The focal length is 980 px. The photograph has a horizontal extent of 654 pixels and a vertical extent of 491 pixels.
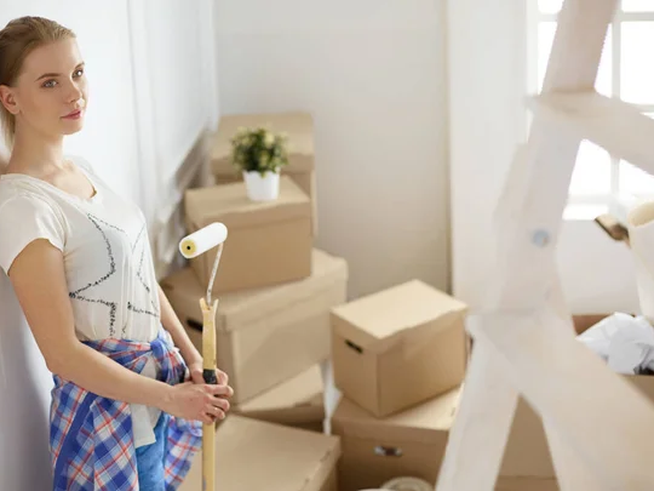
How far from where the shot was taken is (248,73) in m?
3.47

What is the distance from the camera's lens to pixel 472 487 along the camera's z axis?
1.26 meters

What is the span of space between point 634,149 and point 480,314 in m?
0.30

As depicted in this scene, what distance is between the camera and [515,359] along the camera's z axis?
46.4 inches

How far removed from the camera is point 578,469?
51.5 inches

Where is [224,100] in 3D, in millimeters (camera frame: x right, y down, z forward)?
(-367, -521, 3509)

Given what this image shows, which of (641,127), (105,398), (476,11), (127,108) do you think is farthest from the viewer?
(476,11)

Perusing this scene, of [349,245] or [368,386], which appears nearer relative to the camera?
[368,386]

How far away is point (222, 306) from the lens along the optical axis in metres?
2.65

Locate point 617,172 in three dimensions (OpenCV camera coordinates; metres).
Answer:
(0.97, -0.24, 3.29)

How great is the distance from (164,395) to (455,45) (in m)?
1.85

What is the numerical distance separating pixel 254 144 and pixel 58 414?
1.19m

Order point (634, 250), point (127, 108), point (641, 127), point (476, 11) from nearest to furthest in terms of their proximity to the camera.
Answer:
point (641, 127) → point (634, 250) → point (127, 108) → point (476, 11)

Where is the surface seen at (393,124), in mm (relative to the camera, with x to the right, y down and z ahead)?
(235, -432, 3493)

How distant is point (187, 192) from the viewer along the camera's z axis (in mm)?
2911

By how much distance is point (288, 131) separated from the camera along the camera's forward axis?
10.4 feet

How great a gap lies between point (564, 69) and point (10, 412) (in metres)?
1.15

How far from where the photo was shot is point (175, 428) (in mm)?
1993

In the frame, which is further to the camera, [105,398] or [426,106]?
[426,106]

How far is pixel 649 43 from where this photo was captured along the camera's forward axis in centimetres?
317

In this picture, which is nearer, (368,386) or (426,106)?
(368,386)

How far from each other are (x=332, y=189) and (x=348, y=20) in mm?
607

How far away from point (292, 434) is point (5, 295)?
3.20 feet
